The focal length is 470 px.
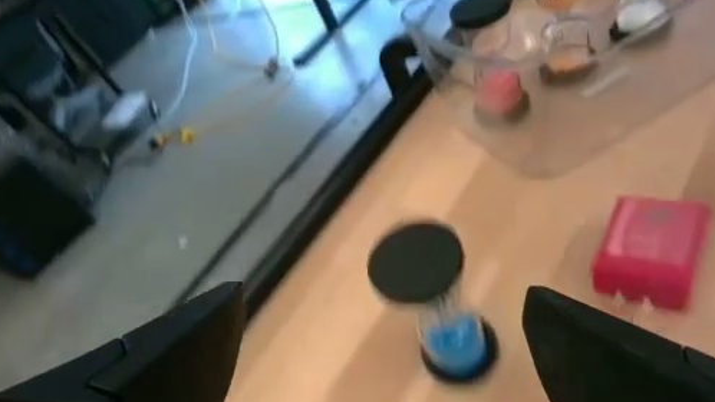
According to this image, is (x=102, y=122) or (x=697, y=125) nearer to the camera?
(x=697, y=125)

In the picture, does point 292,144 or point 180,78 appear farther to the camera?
point 180,78

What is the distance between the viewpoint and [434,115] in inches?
17.99

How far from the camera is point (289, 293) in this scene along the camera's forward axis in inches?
14.50

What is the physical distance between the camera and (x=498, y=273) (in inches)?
12.15

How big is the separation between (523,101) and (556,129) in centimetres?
3.5

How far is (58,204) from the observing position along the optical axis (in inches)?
92.43

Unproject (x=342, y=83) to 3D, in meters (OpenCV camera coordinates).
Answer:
(-0.081, -0.600, 2.421)

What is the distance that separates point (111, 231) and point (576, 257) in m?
2.458

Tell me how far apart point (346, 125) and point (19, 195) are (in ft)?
5.409

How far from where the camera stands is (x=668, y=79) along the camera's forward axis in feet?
1.212

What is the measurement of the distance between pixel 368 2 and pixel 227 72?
103.9 cm

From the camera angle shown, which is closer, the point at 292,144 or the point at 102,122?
the point at 292,144

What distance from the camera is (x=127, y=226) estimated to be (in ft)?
7.545

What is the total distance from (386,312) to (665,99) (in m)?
0.261

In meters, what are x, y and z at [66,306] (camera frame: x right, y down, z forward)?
(-1.318, 0.477, 2.019)

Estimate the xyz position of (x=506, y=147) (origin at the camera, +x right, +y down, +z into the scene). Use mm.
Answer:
(121, -44, 387)

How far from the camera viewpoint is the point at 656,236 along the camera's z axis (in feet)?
0.843

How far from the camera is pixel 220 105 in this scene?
2845 millimetres

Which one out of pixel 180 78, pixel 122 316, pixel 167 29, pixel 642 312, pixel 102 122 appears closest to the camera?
pixel 642 312

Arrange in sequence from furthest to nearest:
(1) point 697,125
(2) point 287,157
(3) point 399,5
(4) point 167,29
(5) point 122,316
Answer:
(4) point 167,29
(3) point 399,5
(2) point 287,157
(5) point 122,316
(1) point 697,125

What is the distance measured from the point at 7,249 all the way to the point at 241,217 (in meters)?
1.270

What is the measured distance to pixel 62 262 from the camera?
230.7cm
